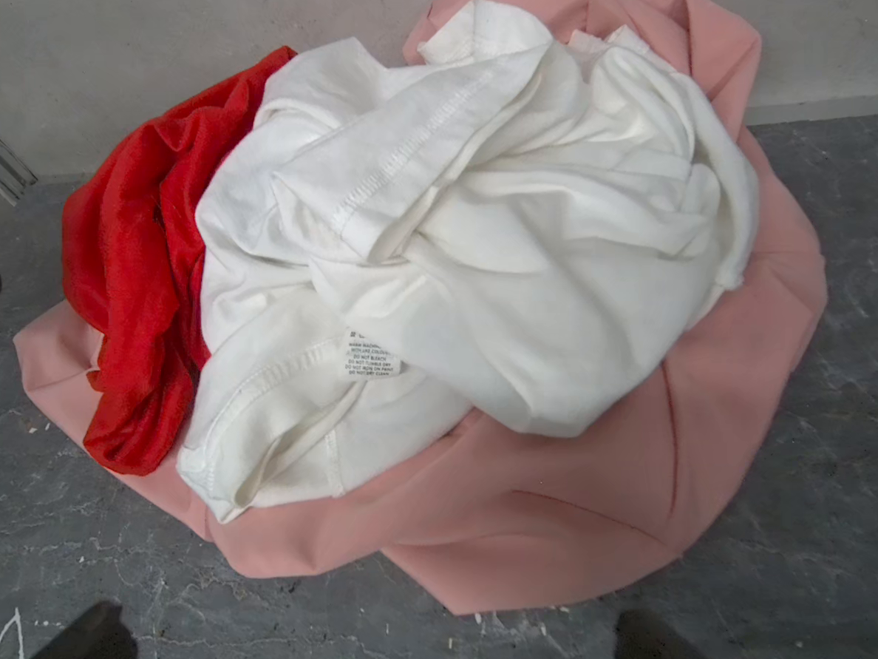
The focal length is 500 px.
Prompt: Where would the cloth at (133, 248) land, top or bottom, once the image is given a quarter-turn counterclockwise?
Response: bottom

Prompt: Measuring x from the photo's centre, increasing to the left, is the cloth at (133, 248)'s horizontal error negative or positive?
Response: positive

